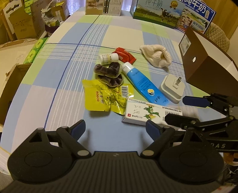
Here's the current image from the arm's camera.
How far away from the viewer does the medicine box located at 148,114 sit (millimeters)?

191 mm

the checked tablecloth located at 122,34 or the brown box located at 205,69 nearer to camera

the brown box

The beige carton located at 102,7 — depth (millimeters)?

428 mm

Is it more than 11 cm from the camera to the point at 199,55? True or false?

true

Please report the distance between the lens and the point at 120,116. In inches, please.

8.4 in

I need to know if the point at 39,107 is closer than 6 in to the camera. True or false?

false

